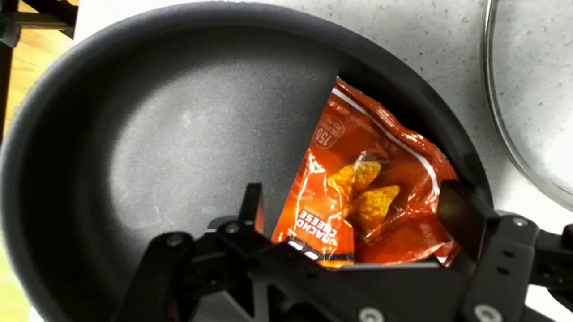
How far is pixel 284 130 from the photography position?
0.21 meters

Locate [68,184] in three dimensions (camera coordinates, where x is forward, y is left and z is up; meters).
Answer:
(0.218, 0.146, -0.015)

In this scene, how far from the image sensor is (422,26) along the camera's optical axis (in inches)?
7.65

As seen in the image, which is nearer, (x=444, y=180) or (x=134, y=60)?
(x=444, y=180)

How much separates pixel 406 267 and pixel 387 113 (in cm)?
9.8

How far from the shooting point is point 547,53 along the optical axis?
0.641ft

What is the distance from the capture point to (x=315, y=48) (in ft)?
0.59

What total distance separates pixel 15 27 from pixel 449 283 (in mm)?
292

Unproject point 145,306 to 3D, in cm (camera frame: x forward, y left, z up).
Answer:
(8.2, 3.6, -3.6)

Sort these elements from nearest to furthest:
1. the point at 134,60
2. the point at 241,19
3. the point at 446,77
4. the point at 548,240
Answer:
the point at 548,240 → the point at 241,19 → the point at 134,60 → the point at 446,77

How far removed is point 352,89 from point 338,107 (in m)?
0.01

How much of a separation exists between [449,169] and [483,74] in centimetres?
7.8

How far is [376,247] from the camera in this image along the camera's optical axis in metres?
0.19

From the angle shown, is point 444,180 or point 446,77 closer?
point 444,180

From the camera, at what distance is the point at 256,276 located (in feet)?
0.31

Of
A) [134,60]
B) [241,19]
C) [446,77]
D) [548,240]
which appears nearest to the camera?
[548,240]

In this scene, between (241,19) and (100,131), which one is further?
(100,131)

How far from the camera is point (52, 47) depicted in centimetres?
111.6

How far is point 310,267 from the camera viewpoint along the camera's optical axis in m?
0.09

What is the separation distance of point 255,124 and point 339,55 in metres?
0.07

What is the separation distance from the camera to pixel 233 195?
23.3 centimetres

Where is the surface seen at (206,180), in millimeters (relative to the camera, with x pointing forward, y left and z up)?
(231, 58, -13)

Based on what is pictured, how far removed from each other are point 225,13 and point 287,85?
0.204 ft
